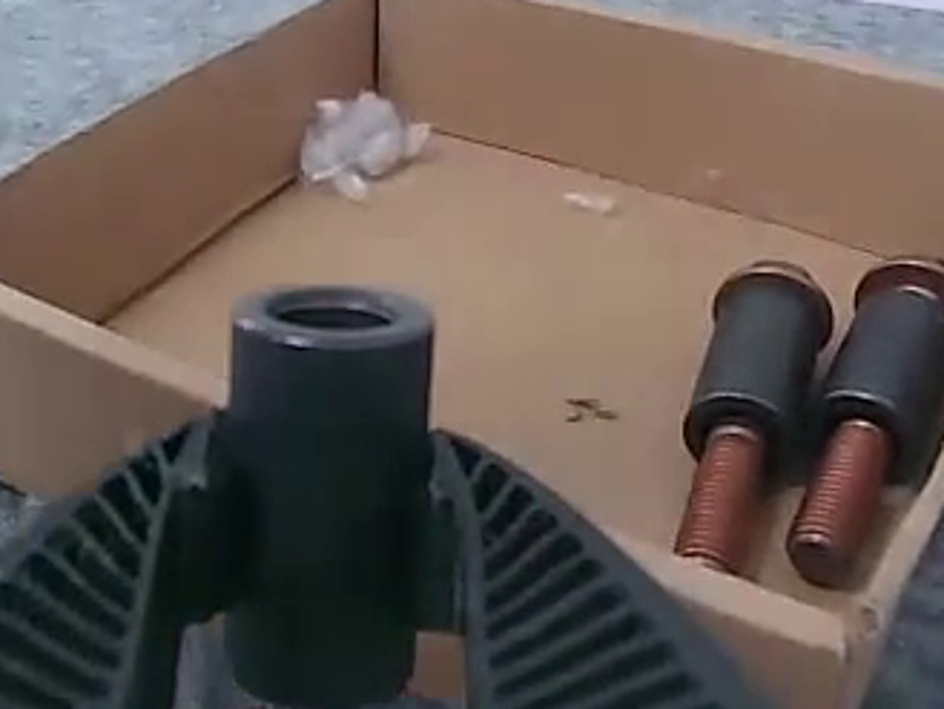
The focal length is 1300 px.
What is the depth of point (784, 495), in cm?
21.5
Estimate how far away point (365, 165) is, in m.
0.31
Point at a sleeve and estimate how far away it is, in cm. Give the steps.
Pixel: (328, 463)
Edge pixels: (252, 496), (427, 500)
Apparent size = sqrt((427 - 252)^2 + (500 - 496)^2) = 175 px
Real size ≈ 1.7 cm
Depth = focal length * real size / apparent size = 1300 * 1.7 / 175 = 12.6 cm
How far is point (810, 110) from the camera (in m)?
0.28
